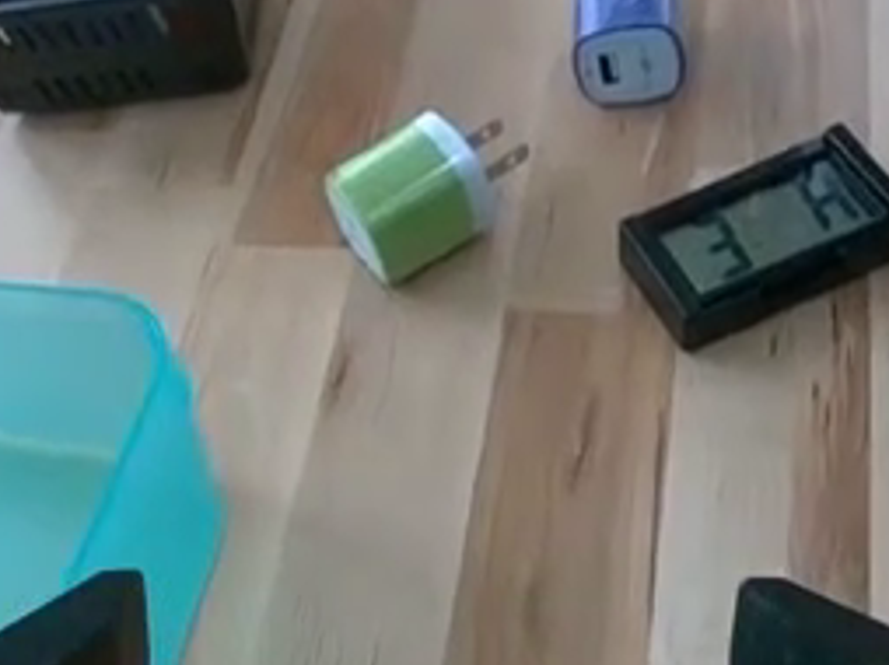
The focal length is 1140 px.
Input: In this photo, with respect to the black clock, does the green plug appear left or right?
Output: left
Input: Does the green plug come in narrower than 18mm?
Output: no
